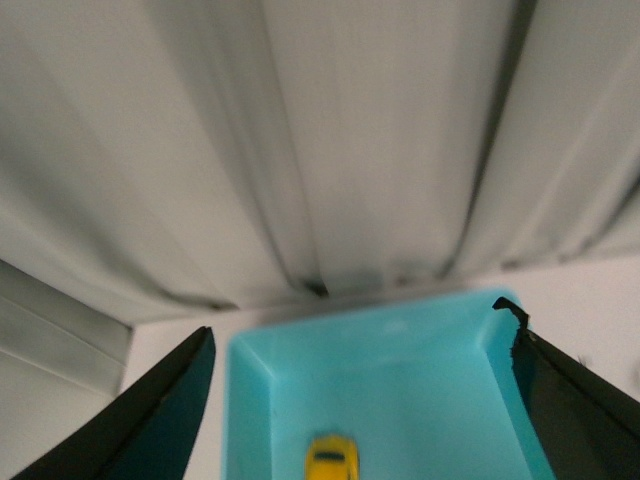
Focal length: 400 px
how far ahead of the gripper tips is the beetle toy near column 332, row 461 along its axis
12.0cm
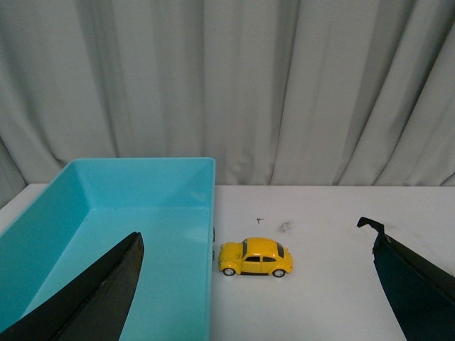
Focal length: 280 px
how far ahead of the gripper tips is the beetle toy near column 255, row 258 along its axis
19.7cm
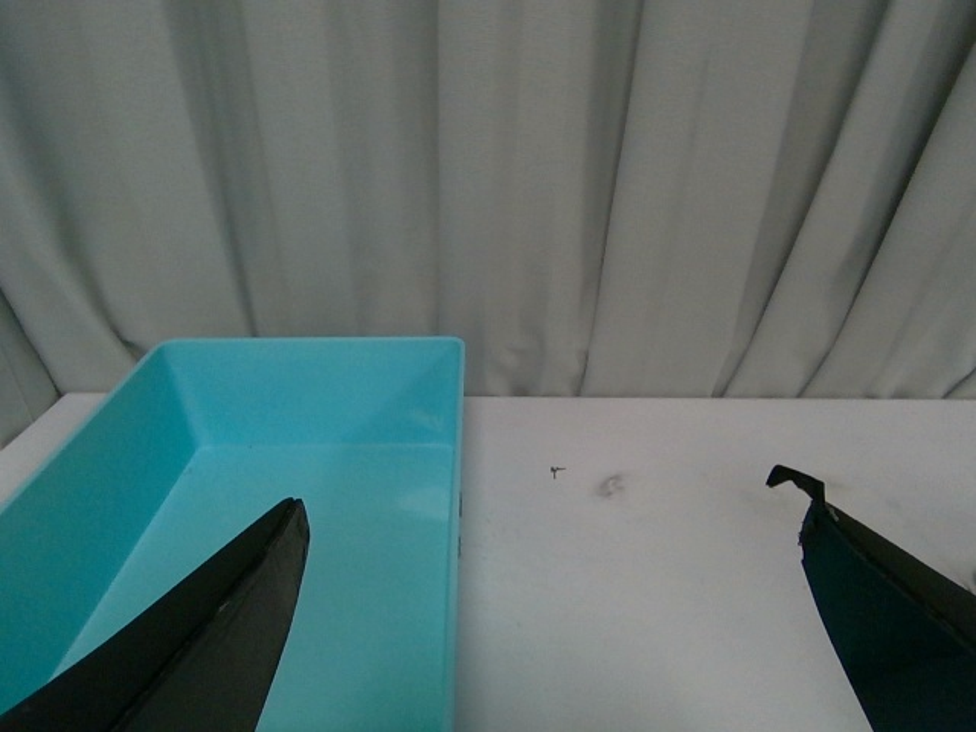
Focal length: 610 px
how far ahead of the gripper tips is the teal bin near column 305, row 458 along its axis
32.8cm
